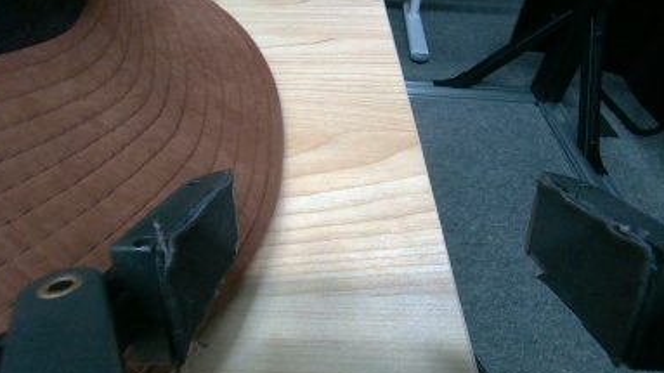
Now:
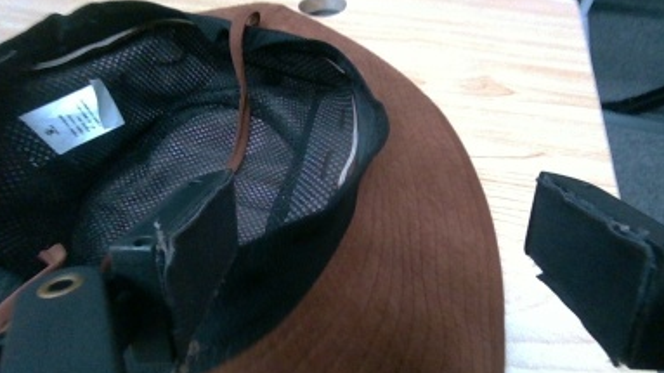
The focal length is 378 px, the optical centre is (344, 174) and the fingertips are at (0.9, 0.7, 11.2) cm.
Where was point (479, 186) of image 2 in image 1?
[264, 64]
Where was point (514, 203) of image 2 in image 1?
[302, 76]
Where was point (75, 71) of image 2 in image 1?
out of view
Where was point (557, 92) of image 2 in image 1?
out of view
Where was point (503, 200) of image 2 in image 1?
[291, 75]
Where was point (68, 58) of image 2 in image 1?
out of view
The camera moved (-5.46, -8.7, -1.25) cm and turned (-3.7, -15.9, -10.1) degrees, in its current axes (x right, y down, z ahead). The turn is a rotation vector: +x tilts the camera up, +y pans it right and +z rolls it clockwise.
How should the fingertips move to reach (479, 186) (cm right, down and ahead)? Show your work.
In image 1: (264, 64)
Lens distortion: small
With the camera's turn undone = (264, 64) rotated by (3.7, 15.9, 10.1) degrees = (392, 35)
Shift in y = 35 - 186 = -151 px
Pixels from centre = 35 - 174 = -139 px
Depth = (focal length × move down - pixels from centre × move ahead) / shift = (378 × (-8.7) - (-139) × (-1.25)) / (-151) = (-3288.6 - 173.75) / (-151) = -3462.35 / (-151) = 22.9 cm
Right of the camera = (x - centre x) × depth / focal length = (479 - 344) × 22.9 / 378 = 8.2 cm
Down from the camera = (y - centre y) × depth / focal length = (186 - 174) × 22.9 / 378 = 0.7 cm
From the fingertips = (right, down, depth) - fingertips = (8.2, 0.7, 22.9) - (0.9, 0.7, 11.2) = (7.3, 0.0, 11.7) cm
Between the fingers? no
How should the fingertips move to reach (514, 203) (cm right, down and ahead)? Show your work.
In image 1: (302, 76)
Lens distortion: small
With the camera's turn undone = (302, 76) rotated by (3.7, 15.9, 10.1) degrees = (428, 51)
Shift in y = 51 - 203 = -152 px
Pixels from centre = 51 - 174 = -123 px
Depth = (focal length × move down - pixels from centre × move ahead) / shift = (378 × (-8.7) - (-123) × (-1.25)) / (-152) = (-3288.6 - 153.75) / (-152) = -3442.35 / (-152) = 22.6 cm
Right of the camera = (x - centre x) × depth / focal length = (514 - 344) × 22.6 / 378 = 10.2 cm
Down from the camera = (y - centre y) × depth / focal length = (203 - 174) × 22.6 / 378 = 1.7 cm
From the fingertips = (right, down, depth) - fingertips = (10.2, 1.7, 22.6) - (0.9, 0.7, 11.2) = (9.3, 1.0, 11.4) cm
Between the fingers? no
